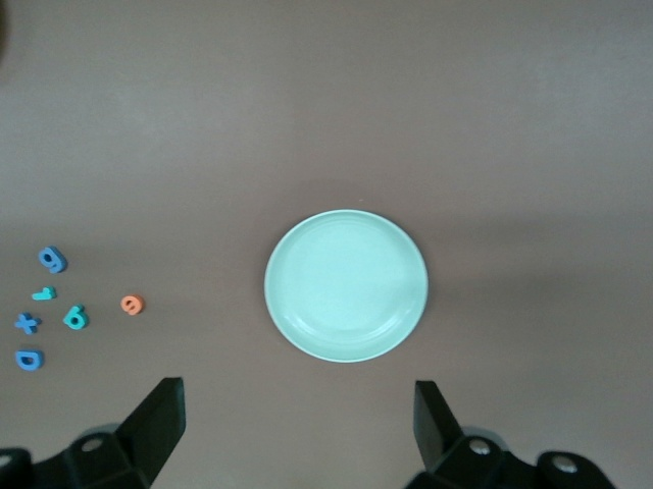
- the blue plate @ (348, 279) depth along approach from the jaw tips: 34.0cm
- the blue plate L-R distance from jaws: 3.9cm to the right
